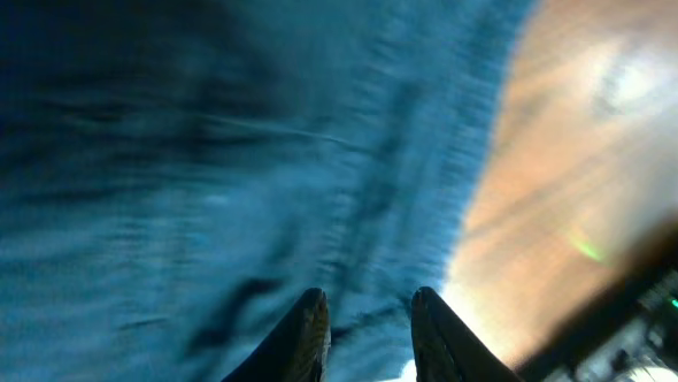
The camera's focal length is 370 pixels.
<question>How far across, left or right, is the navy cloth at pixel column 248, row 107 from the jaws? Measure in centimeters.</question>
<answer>Left: 4.7 cm</answer>
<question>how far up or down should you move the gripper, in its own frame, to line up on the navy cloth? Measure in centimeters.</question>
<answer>Up: 3.2 cm</answer>
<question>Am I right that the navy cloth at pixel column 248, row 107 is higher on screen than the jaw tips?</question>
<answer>Yes</answer>
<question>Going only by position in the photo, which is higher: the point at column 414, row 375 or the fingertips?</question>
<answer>The fingertips</answer>
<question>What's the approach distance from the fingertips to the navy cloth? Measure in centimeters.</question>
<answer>7.1 cm</answer>
